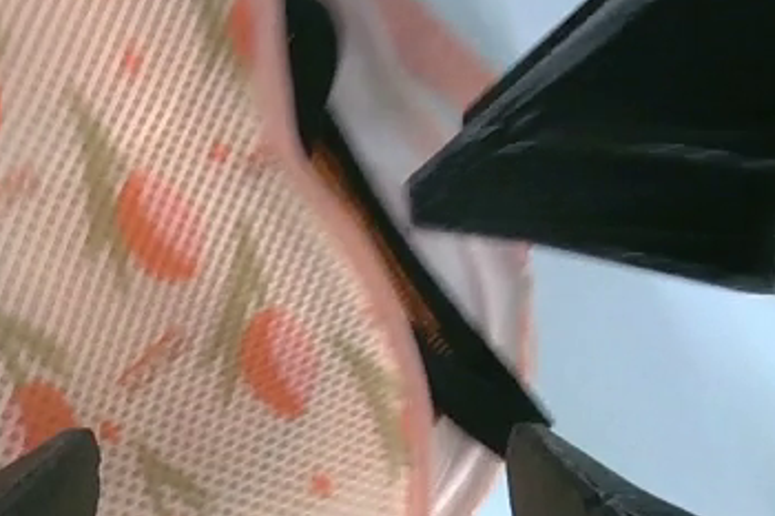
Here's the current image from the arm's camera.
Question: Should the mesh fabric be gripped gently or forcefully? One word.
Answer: Gently

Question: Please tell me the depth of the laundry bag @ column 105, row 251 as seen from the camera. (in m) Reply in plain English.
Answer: It's 0.205 meters away.

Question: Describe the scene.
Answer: A pale mesh item with a printed pattern of orange-red flowers and pink edging fills the left side, with a long black item with orange markings beside its edge. Black gripper parts reach in from the right and the bottom corners. The surface behind is plain pale blue.

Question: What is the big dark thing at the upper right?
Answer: Part of the black gripper

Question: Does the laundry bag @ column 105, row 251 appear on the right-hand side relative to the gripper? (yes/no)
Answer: no

